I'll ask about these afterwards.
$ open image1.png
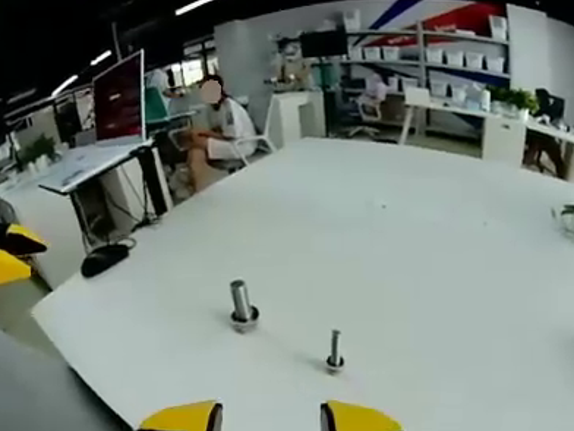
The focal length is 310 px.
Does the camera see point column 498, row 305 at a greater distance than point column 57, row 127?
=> no
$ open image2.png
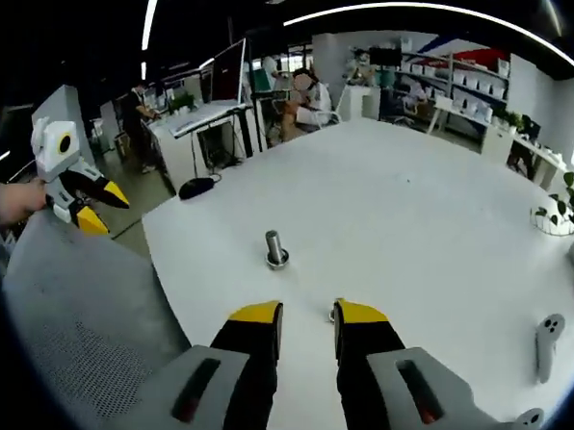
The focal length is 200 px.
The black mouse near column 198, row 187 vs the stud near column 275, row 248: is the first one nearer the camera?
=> no
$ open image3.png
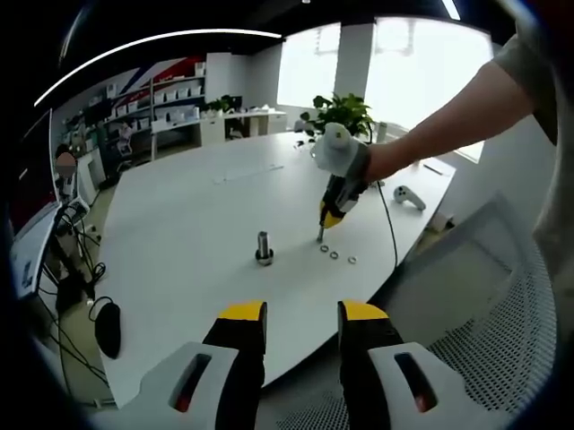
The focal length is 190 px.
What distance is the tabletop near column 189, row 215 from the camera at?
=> approximately 461 millimetres
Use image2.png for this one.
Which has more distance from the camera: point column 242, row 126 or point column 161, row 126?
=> point column 161, row 126
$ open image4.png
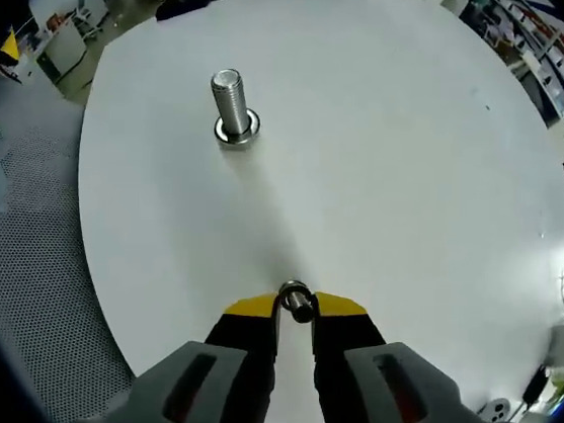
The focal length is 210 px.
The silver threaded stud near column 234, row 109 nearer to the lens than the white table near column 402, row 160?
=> yes
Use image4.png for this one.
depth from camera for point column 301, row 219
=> approximately 157 millimetres
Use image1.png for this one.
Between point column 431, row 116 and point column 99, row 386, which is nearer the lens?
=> point column 99, row 386
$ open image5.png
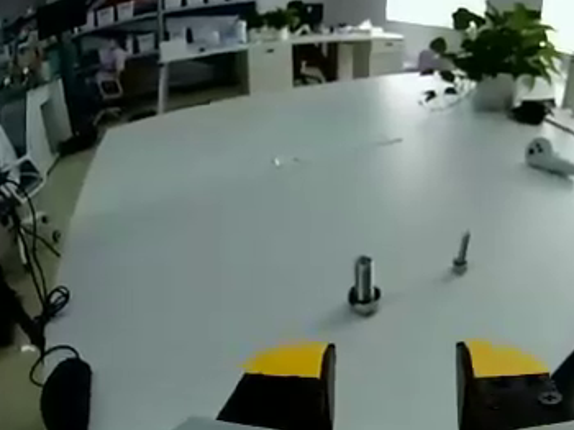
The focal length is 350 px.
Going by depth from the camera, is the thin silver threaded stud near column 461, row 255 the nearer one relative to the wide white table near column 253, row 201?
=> yes
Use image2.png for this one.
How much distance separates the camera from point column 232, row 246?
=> approximately 371 millimetres
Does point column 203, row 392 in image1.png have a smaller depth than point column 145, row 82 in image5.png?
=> yes
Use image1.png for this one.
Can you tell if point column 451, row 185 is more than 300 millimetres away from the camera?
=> yes
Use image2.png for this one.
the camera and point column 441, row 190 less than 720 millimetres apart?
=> yes
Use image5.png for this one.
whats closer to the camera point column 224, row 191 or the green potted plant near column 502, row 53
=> point column 224, row 191
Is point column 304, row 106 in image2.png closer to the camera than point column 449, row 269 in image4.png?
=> no
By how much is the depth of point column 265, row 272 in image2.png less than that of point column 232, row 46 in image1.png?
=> 4878 millimetres
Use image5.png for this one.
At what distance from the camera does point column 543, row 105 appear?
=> approximately 777 millimetres
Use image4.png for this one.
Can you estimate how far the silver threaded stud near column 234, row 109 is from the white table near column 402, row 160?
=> approximately 151 millimetres
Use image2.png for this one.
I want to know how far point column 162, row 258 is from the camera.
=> approximately 361 millimetres
